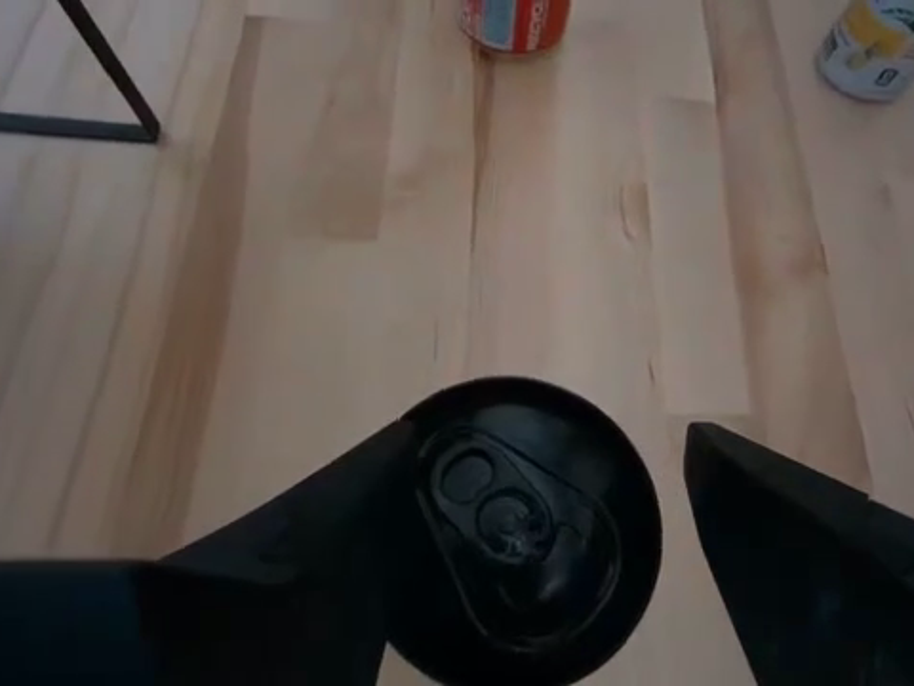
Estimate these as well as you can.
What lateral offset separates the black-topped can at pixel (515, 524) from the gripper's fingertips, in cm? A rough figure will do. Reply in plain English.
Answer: From here, 1 centimeter to the left.
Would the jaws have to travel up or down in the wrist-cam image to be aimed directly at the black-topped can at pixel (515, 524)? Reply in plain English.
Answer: That's a move down.
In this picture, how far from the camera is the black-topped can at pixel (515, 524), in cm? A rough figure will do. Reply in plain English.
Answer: Roughly 11 centimeters from the viewpoint.
